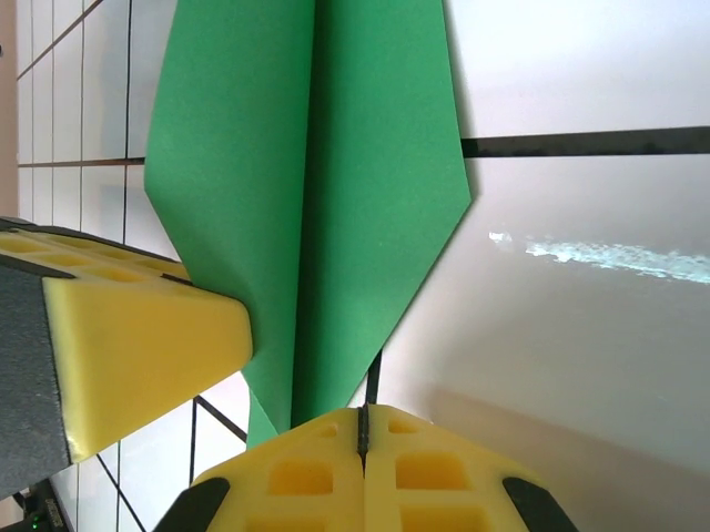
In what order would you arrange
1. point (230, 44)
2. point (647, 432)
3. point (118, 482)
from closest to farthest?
point (647, 432) < point (230, 44) < point (118, 482)

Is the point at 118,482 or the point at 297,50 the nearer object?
the point at 297,50

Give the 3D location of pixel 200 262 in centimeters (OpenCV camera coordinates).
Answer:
(-3.6, -0.2, 10.2)

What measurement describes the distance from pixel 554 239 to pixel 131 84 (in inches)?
9.45

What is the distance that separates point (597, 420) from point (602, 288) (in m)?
0.023

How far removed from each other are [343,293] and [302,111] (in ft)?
0.153

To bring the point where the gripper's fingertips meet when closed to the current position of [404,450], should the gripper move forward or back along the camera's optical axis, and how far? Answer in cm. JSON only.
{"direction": "back", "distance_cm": 2.2}

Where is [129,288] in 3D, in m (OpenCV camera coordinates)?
(-0.044, 0.004, 0.086)

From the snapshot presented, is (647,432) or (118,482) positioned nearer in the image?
(647,432)

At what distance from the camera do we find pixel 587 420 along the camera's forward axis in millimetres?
76

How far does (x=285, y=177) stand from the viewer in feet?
0.344

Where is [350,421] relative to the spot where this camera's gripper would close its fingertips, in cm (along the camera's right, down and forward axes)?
(-0.3, -0.6, -1.1)

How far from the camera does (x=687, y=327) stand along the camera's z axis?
0.215 ft

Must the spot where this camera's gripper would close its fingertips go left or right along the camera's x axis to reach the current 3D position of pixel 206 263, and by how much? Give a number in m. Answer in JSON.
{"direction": "left", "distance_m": 0.037}

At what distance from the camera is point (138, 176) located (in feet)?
0.760

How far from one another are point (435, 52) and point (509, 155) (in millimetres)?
30

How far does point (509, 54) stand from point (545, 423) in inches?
2.78

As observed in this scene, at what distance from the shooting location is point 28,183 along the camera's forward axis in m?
0.479

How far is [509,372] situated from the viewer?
86 mm

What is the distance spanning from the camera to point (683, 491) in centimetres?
6.6

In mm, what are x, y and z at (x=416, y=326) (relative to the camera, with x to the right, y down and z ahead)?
(14, 13, 102)

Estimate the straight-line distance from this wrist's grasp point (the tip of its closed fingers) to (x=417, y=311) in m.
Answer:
0.029

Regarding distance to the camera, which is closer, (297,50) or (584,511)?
(584,511)

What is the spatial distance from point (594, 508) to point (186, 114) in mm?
111

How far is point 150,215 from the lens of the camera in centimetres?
22.0

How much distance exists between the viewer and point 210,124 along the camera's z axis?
96 mm

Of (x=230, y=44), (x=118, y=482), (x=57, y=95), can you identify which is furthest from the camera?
(x=57, y=95)
